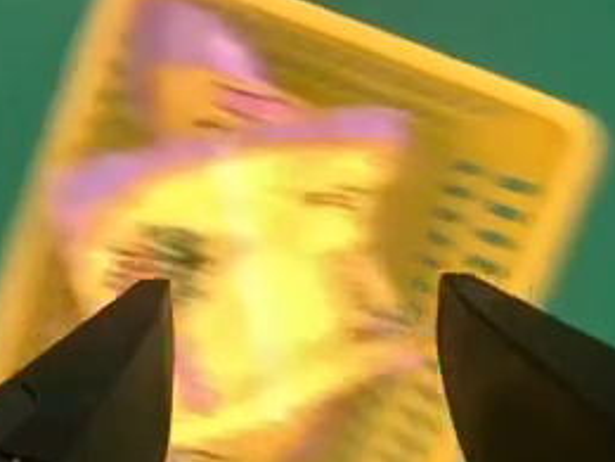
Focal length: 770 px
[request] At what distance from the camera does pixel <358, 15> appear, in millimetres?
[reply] approx. 222 millimetres
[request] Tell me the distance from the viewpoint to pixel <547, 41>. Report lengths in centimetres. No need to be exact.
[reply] approx. 23 centimetres
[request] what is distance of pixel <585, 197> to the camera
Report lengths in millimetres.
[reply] approx. 243 millimetres
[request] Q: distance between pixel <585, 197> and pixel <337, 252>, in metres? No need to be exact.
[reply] approx. 0.10 metres
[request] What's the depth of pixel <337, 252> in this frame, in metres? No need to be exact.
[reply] approx. 0.18 metres
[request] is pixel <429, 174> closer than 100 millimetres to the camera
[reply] nope
